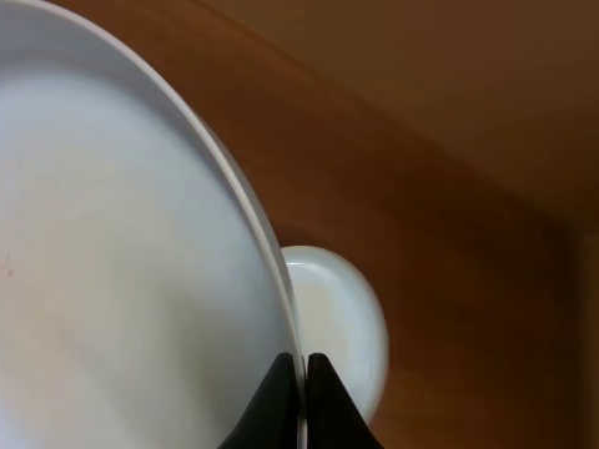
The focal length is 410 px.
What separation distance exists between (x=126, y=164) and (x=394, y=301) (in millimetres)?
380

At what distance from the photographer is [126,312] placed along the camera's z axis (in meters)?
0.13

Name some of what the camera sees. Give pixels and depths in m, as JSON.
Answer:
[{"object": "plate", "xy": [92, 250], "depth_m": 0.130}]

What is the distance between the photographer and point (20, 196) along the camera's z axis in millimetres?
139

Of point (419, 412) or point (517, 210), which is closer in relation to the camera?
point (419, 412)

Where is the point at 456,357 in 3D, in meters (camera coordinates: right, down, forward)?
(0.191, 0.162, 0.491)

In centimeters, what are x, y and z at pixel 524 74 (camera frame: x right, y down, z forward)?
(22.6, -15.1, 40.2)

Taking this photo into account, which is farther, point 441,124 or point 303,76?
point 441,124

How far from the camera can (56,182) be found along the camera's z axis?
13.2 centimetres

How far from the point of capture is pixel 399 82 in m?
0.44

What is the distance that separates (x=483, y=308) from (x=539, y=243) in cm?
20.7

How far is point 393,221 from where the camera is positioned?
47.6 cm

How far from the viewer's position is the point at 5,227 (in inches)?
5.64

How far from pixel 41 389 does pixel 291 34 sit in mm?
368

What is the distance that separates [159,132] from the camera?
0.371 feet

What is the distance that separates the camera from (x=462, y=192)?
56.5cm

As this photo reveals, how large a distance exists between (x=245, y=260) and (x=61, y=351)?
8.1 centimetres

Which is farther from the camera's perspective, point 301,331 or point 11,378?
point 301,331
